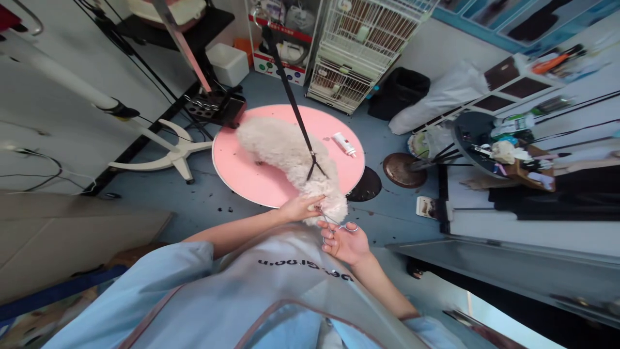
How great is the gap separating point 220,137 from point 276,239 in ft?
2.129

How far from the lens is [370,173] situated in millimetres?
1063

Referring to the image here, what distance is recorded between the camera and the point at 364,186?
3.297 feet

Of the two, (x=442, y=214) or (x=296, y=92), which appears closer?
(x=442, y=214)

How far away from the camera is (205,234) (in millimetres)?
316

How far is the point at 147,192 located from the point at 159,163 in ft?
1.206

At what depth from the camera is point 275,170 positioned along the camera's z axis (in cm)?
67.4

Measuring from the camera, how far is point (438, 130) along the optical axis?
1856 mm

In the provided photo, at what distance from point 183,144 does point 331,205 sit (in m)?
1.558

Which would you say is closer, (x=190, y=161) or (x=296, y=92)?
(x=190, y=161)

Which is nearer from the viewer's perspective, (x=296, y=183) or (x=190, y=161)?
(x=296, y=183)

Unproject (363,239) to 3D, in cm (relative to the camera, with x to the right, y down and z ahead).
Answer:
(12.5, 18.0, 33.2)

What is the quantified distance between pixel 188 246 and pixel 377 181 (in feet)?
3.417

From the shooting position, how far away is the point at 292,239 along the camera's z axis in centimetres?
36.2

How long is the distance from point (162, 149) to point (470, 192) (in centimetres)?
308.9

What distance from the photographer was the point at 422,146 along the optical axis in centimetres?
190.2

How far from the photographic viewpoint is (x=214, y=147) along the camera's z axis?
68.8cm

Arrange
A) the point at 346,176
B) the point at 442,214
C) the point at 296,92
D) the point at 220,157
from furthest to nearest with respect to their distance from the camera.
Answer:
the point at 296,92 > the point at 442,214 > the point at 346,176 > the point at 220,157

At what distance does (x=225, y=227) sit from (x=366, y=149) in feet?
6.223

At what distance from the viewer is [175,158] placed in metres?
1.303

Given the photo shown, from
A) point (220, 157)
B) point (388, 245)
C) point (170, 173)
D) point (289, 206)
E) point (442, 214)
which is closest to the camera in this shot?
point (289, 206)

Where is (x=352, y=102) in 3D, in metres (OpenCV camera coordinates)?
(0.526, -1.121, 1.715)

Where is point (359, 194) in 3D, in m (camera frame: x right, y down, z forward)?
(0.345, 0.146, 0.978)
